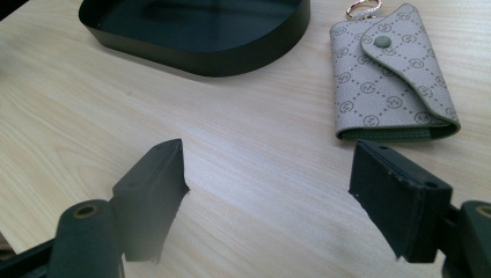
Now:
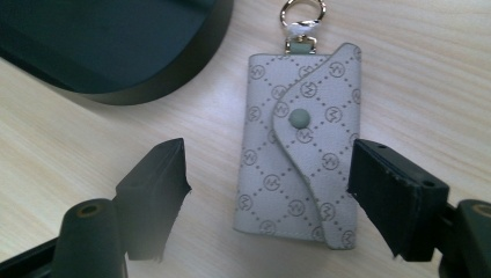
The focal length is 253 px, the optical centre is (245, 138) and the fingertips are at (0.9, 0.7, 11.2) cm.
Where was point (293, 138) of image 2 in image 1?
[380, 53]
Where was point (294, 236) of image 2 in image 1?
[397, 124]
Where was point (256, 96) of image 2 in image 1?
[342, 43]
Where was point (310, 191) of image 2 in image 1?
[406, 81]
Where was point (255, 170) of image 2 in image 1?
[351, 83]
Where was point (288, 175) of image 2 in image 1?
[381, 81]
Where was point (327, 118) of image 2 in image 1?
[404, 41]
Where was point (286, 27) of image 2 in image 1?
[353, 16]
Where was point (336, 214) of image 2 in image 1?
[433, 94]
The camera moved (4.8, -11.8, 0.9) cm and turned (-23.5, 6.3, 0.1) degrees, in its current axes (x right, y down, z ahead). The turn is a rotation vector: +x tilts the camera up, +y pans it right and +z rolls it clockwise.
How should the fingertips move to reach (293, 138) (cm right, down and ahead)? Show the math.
In image 1: (380, 53)
Lens distortion: small
Without the rotation = (380, 53) rotated by (23.5, -6.3, -0.1) degrees = (375, -80)
Shift in y = -80 - 138 = -218 px
Pixels from centre = -80 - 138 = -218 px
Depth = (focal length * move down - pixels from centre * move ahead) / shift = (253 * (-11.8) - (-218) * 0.9) / (-218) = (-2985.4 - (-196.2)) / (-218) = -2789.2 / (-218) = 12.8 cm
Right of the camera = (x - centre x) * depth / focal length = (293 - 245) * 12.8 / 253 = 2.4 cm
Down from the camera = (y - centre y) * depth / focal length = (138 - 138) * 12.8 / 253 = 0.0 cm
Offset = (right, down, depth) - fingertips = (2.4, 0.0, 12.8) - (0.9, 0.7, 11.2) = (1.5, -0.7, 1.6) cm
Between the fingers? no
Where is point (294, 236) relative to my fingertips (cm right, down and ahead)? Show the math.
In image 1: (397, 124)
Lens distortion: small
Without the rotation = (397, 124) rotated by (23.5, -6.3, -0.1) degrees = (375, 15)
Shift in y = 15 - 236 = -221 px
Pixels from centre = 15 - 138 = -123 px
Depth = (focal length * move down - pixels from centre * move ahead) / shift = (253 * (-11.8) - (-123) * 0.9) / (-221) = (-2985.4 - (-110.7)) / (-221) = -2874.7 / (-221) = 13.0 cm
Right of the camera = (x - centre x) * depth / focal length = (294 - 245) * 13.0 / 253 = 2.5 cm
Down from the camera = (y - centre y) * depth / focal length = (236 - 138) * 13.0 / 253 = 5.0 cm
Offset = (right, down, depth) - fingertips = (2.5, 5.0, 13.0) - (0.9, 0.7, 11.2) = (1.6, 4.3, 1.8) cm
Between the fingers? no
